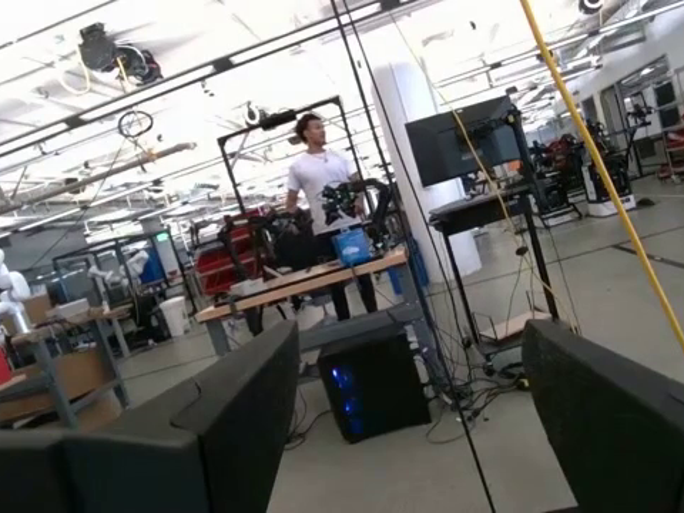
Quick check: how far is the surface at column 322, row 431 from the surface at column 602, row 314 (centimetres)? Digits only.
188.5
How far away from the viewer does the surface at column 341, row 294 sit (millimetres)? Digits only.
2767
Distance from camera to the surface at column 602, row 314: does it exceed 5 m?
no
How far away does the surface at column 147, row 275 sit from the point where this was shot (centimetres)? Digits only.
509.6
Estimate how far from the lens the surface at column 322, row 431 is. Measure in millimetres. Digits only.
2477
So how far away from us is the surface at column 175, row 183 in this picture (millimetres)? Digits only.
5023
